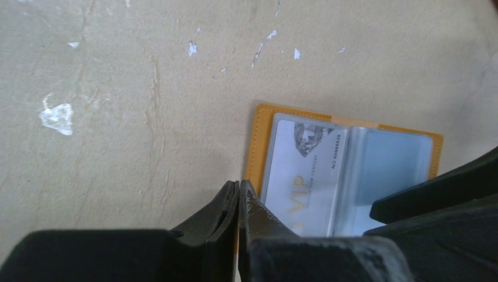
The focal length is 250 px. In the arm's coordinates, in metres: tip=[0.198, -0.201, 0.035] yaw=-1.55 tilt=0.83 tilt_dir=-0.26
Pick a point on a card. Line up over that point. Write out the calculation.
Card: pixel (308, 141)
Spot straight below the gripper: (231, 179)
Gap right in the picture ≈ 0.053 m
Gap up in the picture ≈ 0.026 m
Picture right, in the arm's axes = (cos(yaw), sin(yaw)) = (cos(-1.55), sin(-1.55)) = (0.021, -1.000)
Picture up, in the arm's axes = (-sin(yaw), cos(yaw)) = (1.000, 0.021)
Move = gap right × picture right + gap up × picture up = 0.053 × (0.021, -1.000) + 0.026 × (1.000, 0.021) = (0.027, -0.052) m
Goal = tip + move = (0.198, -0.201) + (0.027, -0.052) = (0.225, -0.253) m
Length of the move = √(0.027² + (-0.052)²) = 0.059 m
Lined up before the move (within 0.02 m)? 0.059 ≥ 0.02, so no
